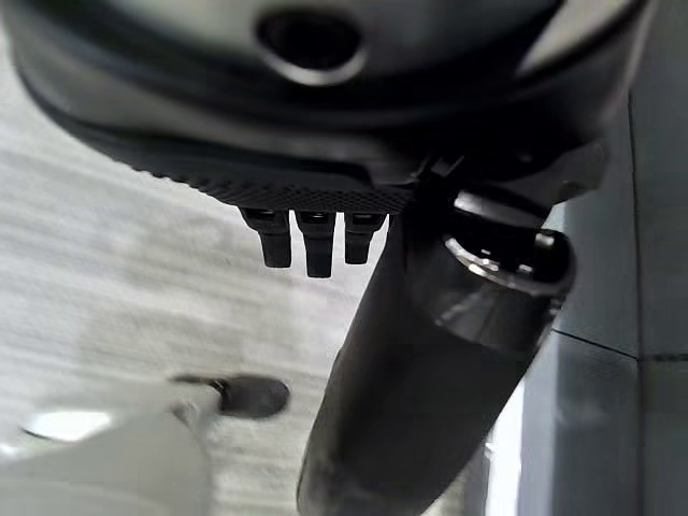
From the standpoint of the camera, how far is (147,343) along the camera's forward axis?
52.9cm

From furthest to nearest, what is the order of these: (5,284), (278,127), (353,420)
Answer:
(5,284), (353,420), (278,127)

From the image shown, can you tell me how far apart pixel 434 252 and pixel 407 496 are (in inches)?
3.69

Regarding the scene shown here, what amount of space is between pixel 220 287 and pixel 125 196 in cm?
22.0

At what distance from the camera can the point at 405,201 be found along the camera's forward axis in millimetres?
76

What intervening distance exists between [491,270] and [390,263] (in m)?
0.027

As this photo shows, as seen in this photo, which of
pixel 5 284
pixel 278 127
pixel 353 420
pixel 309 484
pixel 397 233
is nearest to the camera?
pixel 278 127

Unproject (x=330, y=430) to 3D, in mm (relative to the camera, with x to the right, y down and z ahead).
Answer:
(-11, 61, 124)

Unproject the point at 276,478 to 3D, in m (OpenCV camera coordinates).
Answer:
(-0.141, 0.356, 0.557)

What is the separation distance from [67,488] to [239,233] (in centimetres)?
46.9

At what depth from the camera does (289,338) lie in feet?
1.978

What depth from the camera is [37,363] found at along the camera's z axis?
0.477 metres

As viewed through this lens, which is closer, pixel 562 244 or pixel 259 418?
pixel 562 244

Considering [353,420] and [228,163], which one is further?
[353,420]

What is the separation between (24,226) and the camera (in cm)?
50.2

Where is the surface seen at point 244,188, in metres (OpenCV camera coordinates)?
(-0.028, -0.020, 0.080)

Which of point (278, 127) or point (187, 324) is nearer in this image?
point (278, 127)

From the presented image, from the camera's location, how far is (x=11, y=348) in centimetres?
46.9

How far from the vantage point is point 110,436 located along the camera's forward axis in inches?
9.51

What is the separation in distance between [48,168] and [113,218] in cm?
12.6

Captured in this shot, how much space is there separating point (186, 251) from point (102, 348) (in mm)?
194

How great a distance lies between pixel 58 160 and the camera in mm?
534

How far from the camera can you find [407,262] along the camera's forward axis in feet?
0.263
